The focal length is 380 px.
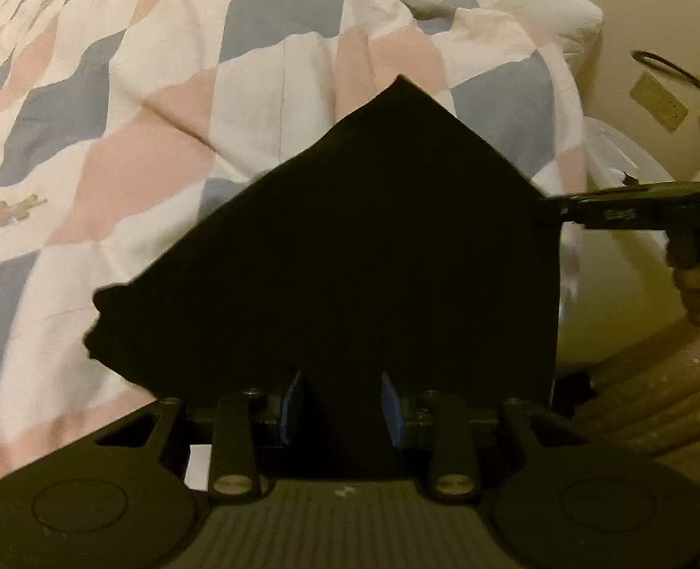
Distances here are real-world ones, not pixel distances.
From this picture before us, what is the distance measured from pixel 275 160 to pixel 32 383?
0.763 feet

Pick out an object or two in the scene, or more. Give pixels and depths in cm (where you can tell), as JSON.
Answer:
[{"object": "checked quilt", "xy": [148, 112], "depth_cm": 27.1}, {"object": "wall socket", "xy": [659, 97]}, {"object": "white round container", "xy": [605, 154], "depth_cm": 56.7}, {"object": "black garment", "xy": [362, 244], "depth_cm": 19.6}]

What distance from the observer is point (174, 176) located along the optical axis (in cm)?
25.3

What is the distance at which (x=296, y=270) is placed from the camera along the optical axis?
181 millimetres

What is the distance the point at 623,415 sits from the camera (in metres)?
0.61

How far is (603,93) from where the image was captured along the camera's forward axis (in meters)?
0.73

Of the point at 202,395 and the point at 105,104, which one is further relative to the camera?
the point at 105,104

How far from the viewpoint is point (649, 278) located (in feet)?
1.64

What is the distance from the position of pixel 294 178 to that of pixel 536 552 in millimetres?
202

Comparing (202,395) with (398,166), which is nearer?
(202,395)

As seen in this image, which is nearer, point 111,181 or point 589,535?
point 589,535

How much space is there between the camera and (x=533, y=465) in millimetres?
62

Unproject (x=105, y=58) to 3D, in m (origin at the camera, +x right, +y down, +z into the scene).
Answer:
(-0.245, -0.229, 0.267)

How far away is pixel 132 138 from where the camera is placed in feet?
0.87

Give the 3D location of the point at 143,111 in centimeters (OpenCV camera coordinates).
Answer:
(-18.1, -15.3, 27.0)

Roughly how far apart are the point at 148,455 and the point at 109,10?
461mm

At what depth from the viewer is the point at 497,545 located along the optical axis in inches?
1.78

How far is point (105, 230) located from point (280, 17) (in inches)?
10.34
